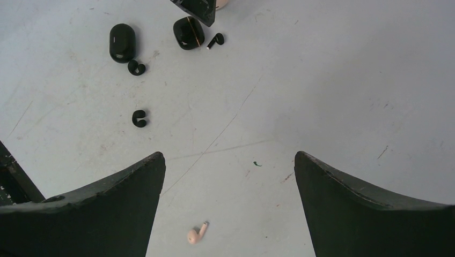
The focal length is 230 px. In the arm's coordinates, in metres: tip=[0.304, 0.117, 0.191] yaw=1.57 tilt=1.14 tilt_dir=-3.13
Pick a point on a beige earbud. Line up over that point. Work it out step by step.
Beige earbud: at (195, 236)
Where the gripper would land: (235, 173)
Gap right in the image ~ -0.053 m
Gap up in the image ~ -0.082 m
Image right, in the arm's axes = (cos(yaw), sin(yaw)) = (cos(1.57), sin(1.57)) = (0.001, 1.000)
Image up, in the arm's axes = (-sin(yaw), cos(yaw)) = (-1.000, 0.001)
Move = gap right * image right + gap up * image up = -0.053 * (0.001, 1.000) + (-0.082) * (-1.000, 0.001) = (0.082, -0.053) m
New position = tip + move = (0.304, 0.117) + (0.082, -0.053) = (0.386, 0.064) m
Distance to move = sqrt(0.082**2 + (-0.053)**2) = 0.098 m
Lined up already (within 0.02 m)? 0.098 >= 0.02, so no
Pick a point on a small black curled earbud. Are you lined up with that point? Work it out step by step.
Small black curled earbud: at (134, 66)
Where the gripper would land: (235, 173)
Gap right in the image ~ -0.155 m
Gap up in the image ~ 0.166 m
Image right, in the arm's axes = (cos(yaw), sin(yaw)) = (cos(1.57), sin(1.57)) = (0.001, 1.000)
Image up, in the arm's axes = (-sin(yaw), cos(yaw)) = (-1.000, 0.001)
Move = gap right * image right + gap up * image up = -0.155 * (0.001, 1.000) + 0.166 * (-1.000, 0.001) = (-0.166, -0.155) m
New position = tip + move = (0.304, 0.117) + (-0.166, -0.155) = (0.138, -0.038) m
Distance to move = sqrt((-0.166)**2 + (-0.155)**2) = 0.227 m
Lined up (within 0.02 m)? 0.227 >= 0.02, so no
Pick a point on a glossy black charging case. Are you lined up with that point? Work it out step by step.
Glossy black charging case: at (122, 36)
Where the gripper would land: (235, 173)
Gap right in the image ~ -0.173 m
Gap up in the image ~ 0.213 m
Image right, in the arm's axes = (cos(yaw), sin(yaw)) = (cos(1.57), sin(1.57)) = (0.001, 1.000)
Image up, in the arm's axes = (-sin(yaw), cos(yaw)) = (-1.000, 0.001)
Move = gap right * image right + gap up * image up = -0.173 * (0.001, 1.000) + 0.213 * (-1.000, 0.001) = (-0.213, -0.173) m
New position = tip + move = (0.304, 0.117) + (-0.213, -0.173) = (0.091, -0.056) m
Distance to move = sqrt((-0.213)**2 + (-0.173)**2) = 0.274 m
Lined up (within 0.02 m)? 0.274 >= 0.02, so no
